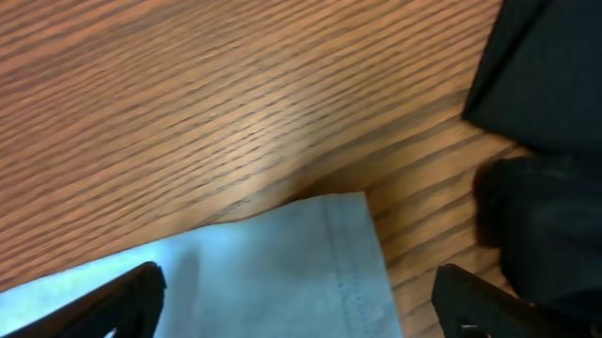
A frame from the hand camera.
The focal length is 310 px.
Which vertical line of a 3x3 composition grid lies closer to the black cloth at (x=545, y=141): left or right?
right

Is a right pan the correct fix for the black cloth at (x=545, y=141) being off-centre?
yes

